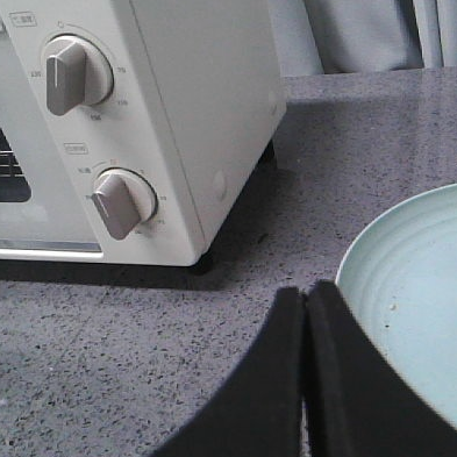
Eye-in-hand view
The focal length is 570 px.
Is the plate @ column 413, row 273 to the gripper's left or to its right?
right
In gripper-forward terms, how far away is the plate @ column 413, row 273 from the tips? Use mm. A rough figure will do. Leave out the unit.
199
